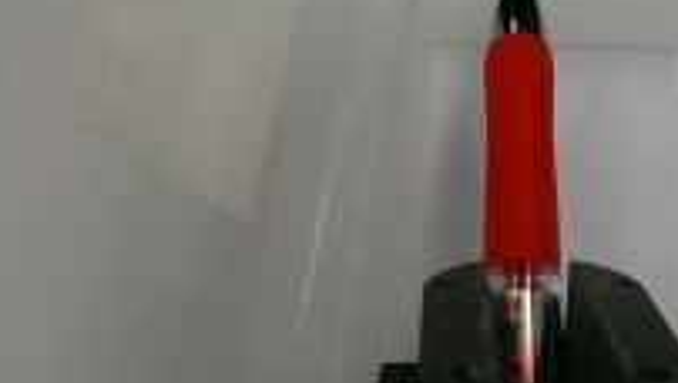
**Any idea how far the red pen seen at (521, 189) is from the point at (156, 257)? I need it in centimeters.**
5

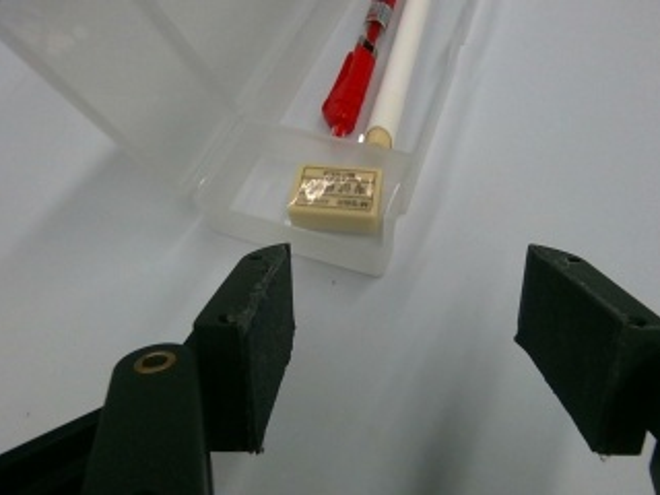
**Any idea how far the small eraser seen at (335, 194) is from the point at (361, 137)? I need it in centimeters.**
4

